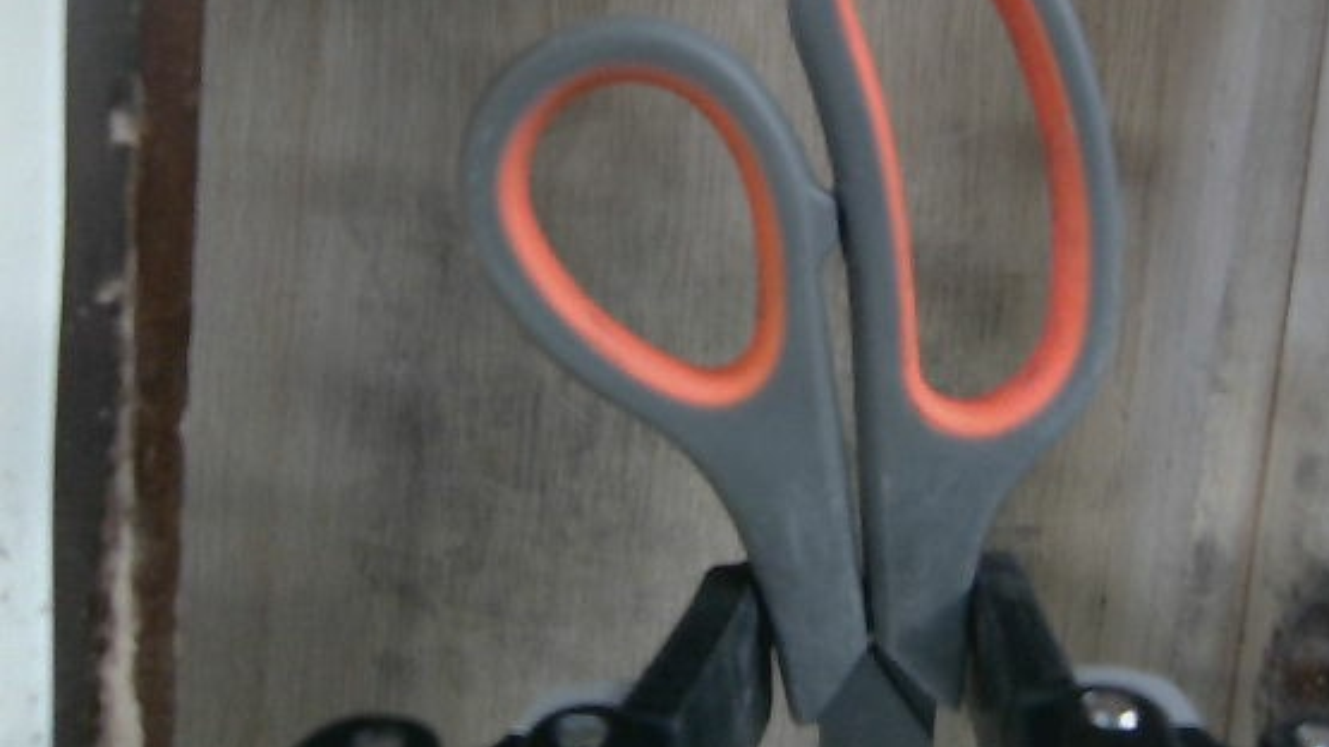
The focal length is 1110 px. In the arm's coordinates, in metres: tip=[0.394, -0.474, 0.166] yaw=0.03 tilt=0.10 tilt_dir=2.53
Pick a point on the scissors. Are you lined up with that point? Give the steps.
Scissors: pixel (870, 616)
Going straight down, the gripper lands at: (854, 623)
Gap right in the image ≈ 0.003 m
Gap up in the image ≈ 0.009 m
Image right, in the arm's axes = (cos(yaw), sin(yaw)) = (cos(0.03), sin(0.03)) = (1.000, 0.030)
Image up, in the arm's axes = (-sin(yaw), cos(yaw)) = (-0.030, 1.000)
Move = gap right × image right + gap up × image up = 0.003 × (1.000, 0.030) + 0.009 × (-0.030, 1.000) = (0.003, 0.009) m
New position = tip + move = (0.394, -0.474) + (0.003, 0.009) = (0.397, -0.465) m
Distance to move = √(0.003² + 0.009²) = 0.009 m
Lined up (within 0.02 m)? 0.009 < 0.02, so yes
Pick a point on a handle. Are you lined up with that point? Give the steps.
Handle: pixel (944, 453)
Going straight down, the gripper lands at: (854, 623)
Gap right in the image ≈ 0.013 m
Gap up in the image ≈ 0.030 m
Image right, in the arm's axes = (cos(yaw), sin(yaw)) = (cos(0.03), sin(0.03)) = (1.000, 0.030)
Image up, in the arm's axes = (-sin(yaw), cos(yaw)) = (-0.030, 1.000)
Move = gap right × image right + gap up × image up = 0.013 × (1.000, 0.030) + 0.030 × (-0.030, 1.000) = (0.012, 0.030) m
New position = tip + move = (0.394, -0.474) + (0.012, 0.030) = (0.406, -0.444) m
Distance to move = √(0.012² + 0.030²) = 0.032 m
Lined up (within 0.02 m)? 0.032 ≥ 0.02, so no
